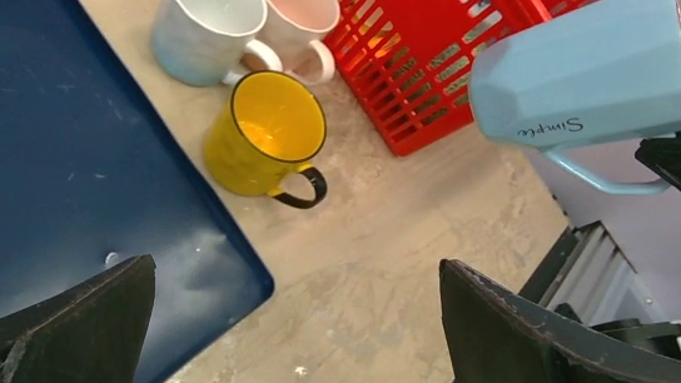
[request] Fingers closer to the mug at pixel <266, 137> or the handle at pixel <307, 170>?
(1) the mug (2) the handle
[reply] 2
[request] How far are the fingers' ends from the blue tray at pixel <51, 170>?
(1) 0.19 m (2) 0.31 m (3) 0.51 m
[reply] 2
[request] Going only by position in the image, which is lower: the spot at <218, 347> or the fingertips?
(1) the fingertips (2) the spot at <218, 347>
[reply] 2
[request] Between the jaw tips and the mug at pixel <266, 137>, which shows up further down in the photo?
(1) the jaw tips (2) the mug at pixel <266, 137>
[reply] 1
